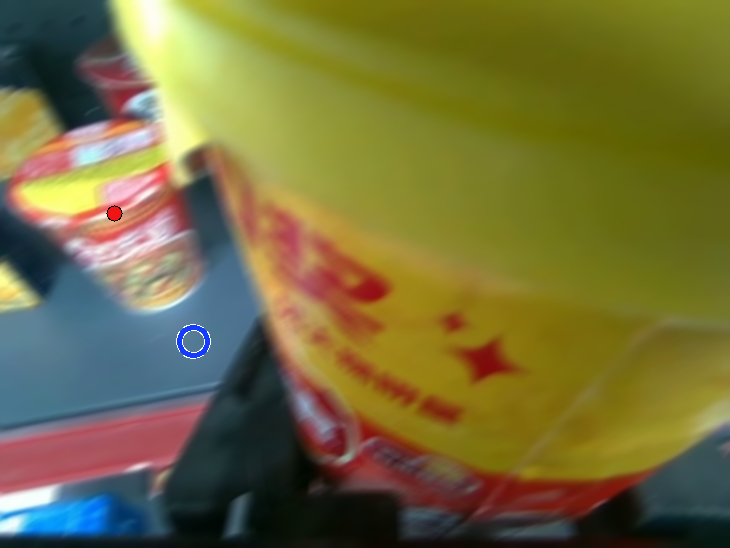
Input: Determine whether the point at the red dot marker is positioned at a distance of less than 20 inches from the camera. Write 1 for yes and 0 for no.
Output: 1
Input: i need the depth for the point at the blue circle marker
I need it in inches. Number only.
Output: 13
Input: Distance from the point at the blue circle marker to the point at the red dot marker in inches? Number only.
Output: 4
